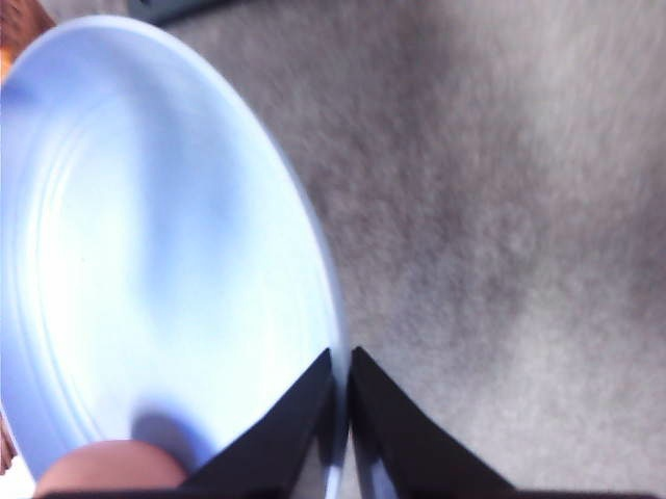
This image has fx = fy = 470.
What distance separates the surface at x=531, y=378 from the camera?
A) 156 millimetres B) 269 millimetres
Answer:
A)
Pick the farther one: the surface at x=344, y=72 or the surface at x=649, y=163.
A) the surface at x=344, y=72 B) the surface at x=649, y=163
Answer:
A)
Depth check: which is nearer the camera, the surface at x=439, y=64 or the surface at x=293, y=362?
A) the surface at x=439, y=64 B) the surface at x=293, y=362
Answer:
B)
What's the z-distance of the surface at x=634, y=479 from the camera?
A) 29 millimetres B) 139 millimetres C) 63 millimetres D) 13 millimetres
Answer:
B)
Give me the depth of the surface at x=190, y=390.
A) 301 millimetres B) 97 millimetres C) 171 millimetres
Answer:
C)
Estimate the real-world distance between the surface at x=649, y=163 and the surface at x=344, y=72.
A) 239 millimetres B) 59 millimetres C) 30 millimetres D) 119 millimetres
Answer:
D)
